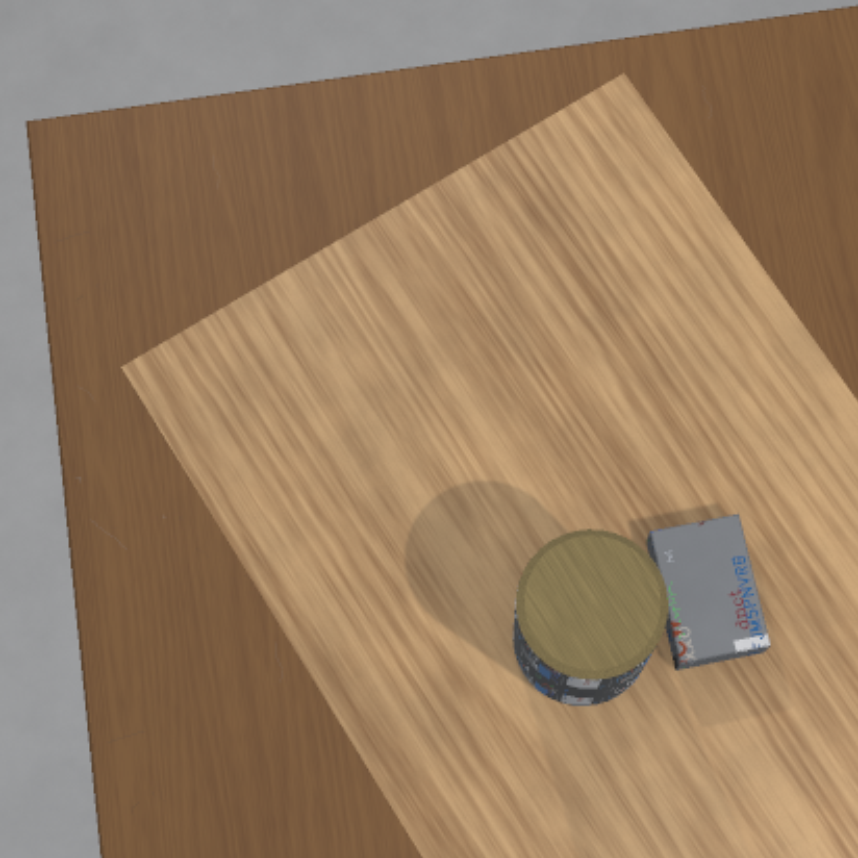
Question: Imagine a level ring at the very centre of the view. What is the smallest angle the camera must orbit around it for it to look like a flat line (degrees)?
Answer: 74°

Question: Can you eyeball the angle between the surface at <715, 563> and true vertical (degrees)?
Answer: 90°

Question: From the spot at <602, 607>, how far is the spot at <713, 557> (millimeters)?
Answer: 114 millimetres

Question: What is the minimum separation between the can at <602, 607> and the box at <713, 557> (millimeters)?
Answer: 9 millimetres

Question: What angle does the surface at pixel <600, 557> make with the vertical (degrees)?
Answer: 90°

